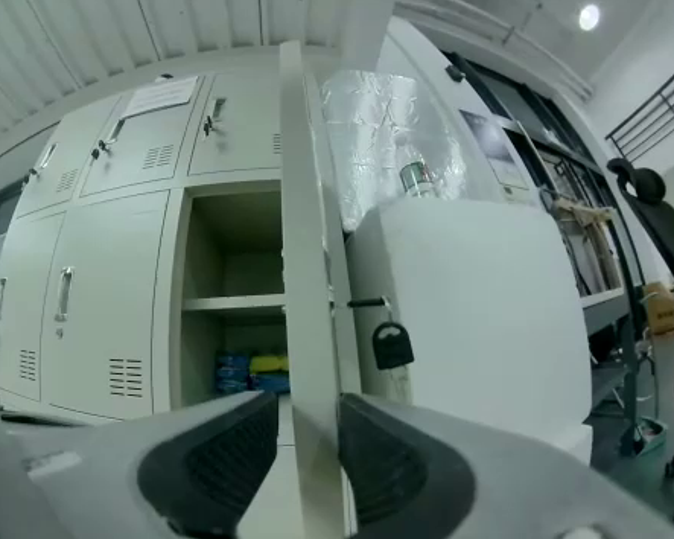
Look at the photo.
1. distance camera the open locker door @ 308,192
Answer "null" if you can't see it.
0.118 m.
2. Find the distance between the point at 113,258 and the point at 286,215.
0.425 m.
